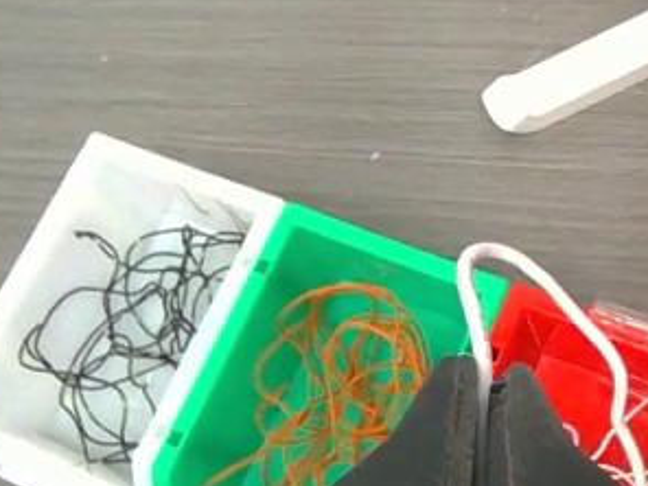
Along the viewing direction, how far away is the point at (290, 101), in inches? 23.4 inches.
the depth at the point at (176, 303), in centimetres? 54.1 centimetres.
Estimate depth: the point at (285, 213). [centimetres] 47.4 centimetres.
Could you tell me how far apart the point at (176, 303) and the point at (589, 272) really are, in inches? 8.9 inches.
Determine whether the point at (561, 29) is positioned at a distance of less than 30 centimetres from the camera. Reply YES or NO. NO.
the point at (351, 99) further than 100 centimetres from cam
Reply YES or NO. NO.
